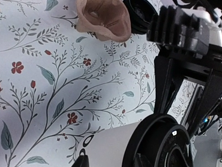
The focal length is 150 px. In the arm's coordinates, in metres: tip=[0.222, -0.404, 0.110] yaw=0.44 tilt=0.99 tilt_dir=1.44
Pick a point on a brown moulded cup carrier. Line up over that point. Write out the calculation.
Brown moulded cup carrier: at (104, 6)
Spot straight below the gripper: (57, 147)
Gap right in the picture: about 0.048 m
Gap up in the picture: about 0.235 m
Picture right, in the arm's axes = (cos(yaw), sin(yaw)) = (cos(0.44), sin(0.44)) = (0.905, 0.426)
Picture up, in the arm's axes = (-sin(yaw), cos(yaw)) = (-0.426, 0.905)
Move = gap right * picture right + gap up * picture up = 0.048 * (0.905, 0.426) + 0.235 * (-0.426, 0.905) = (-0.057, 0.233) m
Target = tip + move = (0.222, -0.404) + (-0.057, 0.233) = (0.165, -0.171) m
Distance to move = sqrt((-0.057)^2 + 0.233^2) = 0.240 m
Lined up already (within 0.02 m)? 0.240 >= 0.02, so no
